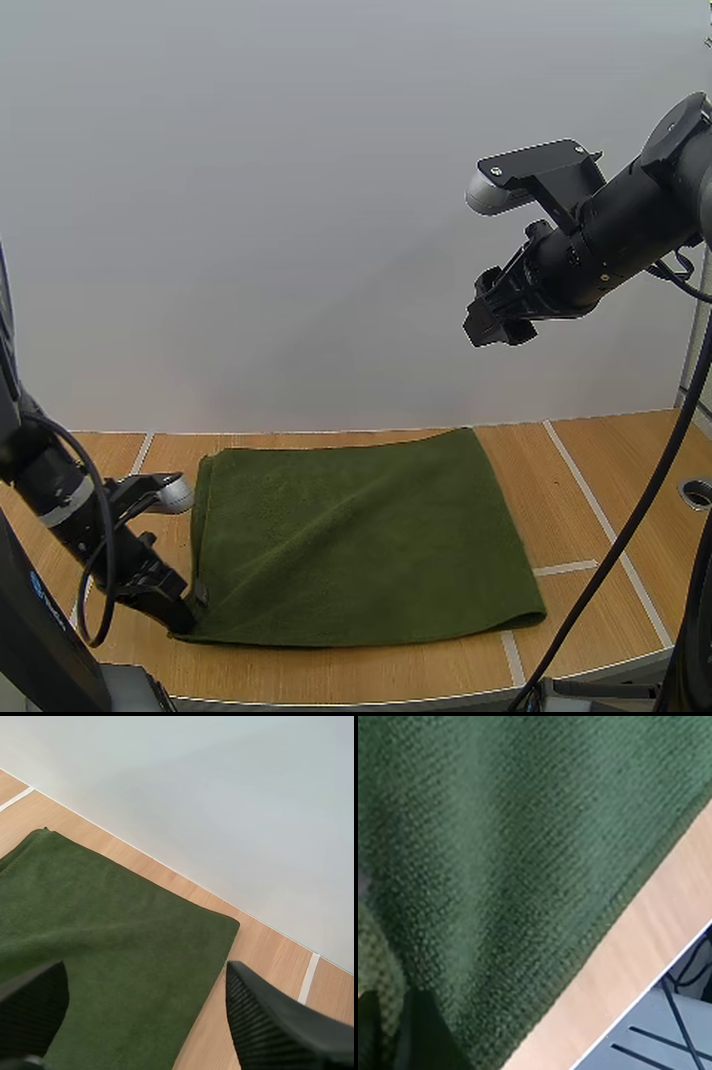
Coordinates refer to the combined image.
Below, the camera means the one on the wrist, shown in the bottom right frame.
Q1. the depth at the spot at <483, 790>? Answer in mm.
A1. 149 millimeters

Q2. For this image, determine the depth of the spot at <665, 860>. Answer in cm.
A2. 19.8 centimeters

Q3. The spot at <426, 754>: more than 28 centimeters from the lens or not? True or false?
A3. False

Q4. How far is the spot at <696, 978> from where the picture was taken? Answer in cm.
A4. 129.2 centimeters

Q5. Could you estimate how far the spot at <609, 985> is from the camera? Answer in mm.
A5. 187 millimeters

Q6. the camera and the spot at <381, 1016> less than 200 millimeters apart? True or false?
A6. True

